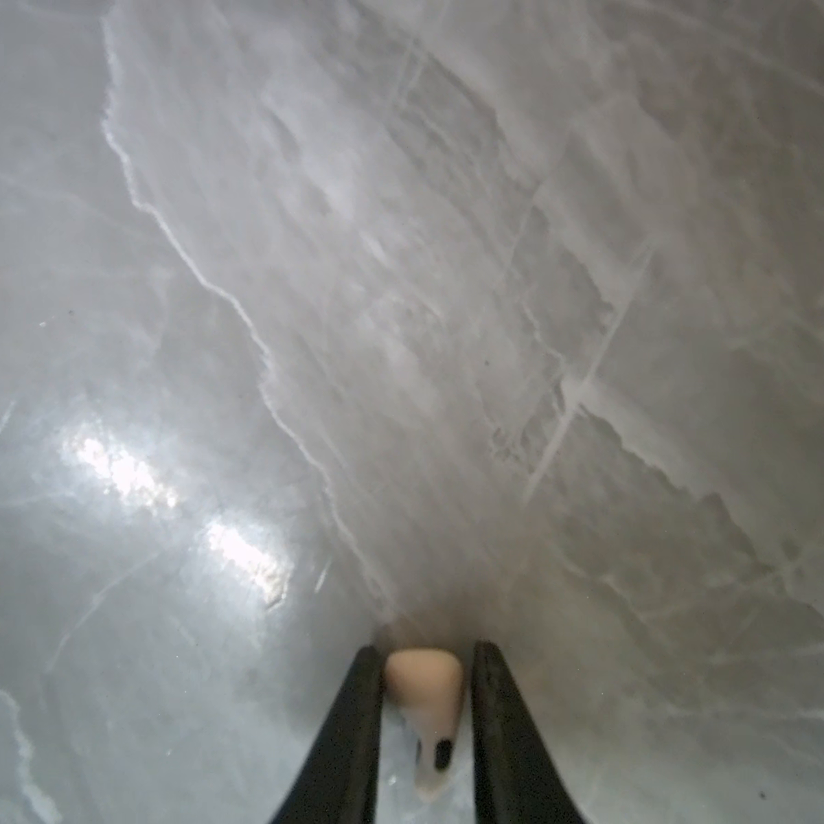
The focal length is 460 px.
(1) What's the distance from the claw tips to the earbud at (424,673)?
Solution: 3 millimeters.
